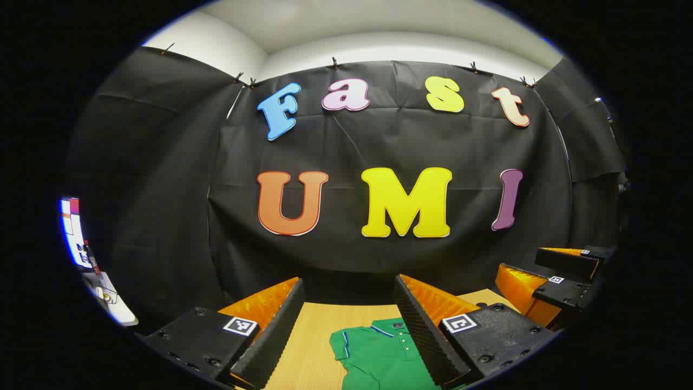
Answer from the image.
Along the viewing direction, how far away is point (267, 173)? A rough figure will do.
Around 69cm.
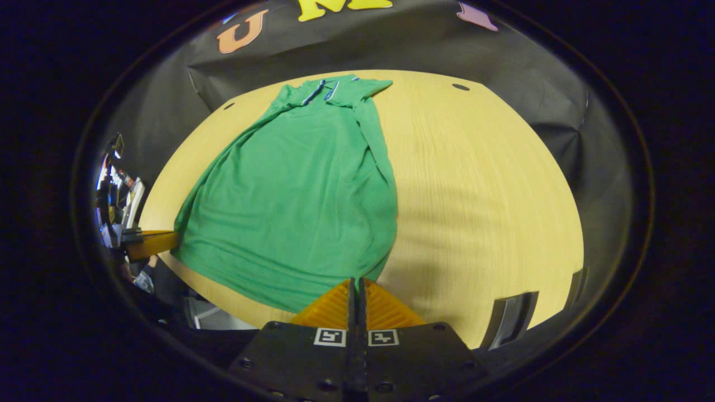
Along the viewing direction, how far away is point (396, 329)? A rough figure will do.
Around 6cm.
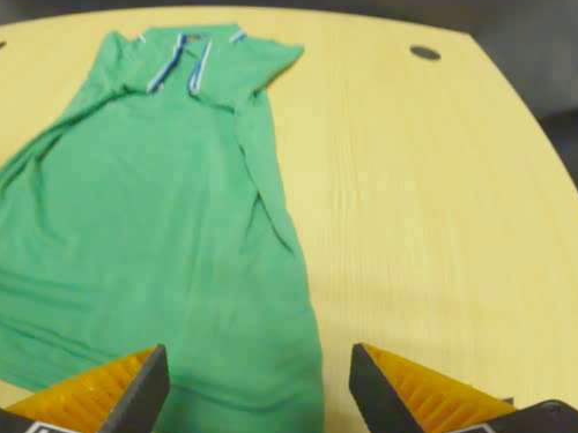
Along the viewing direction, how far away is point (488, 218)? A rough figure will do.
Around 32cm.
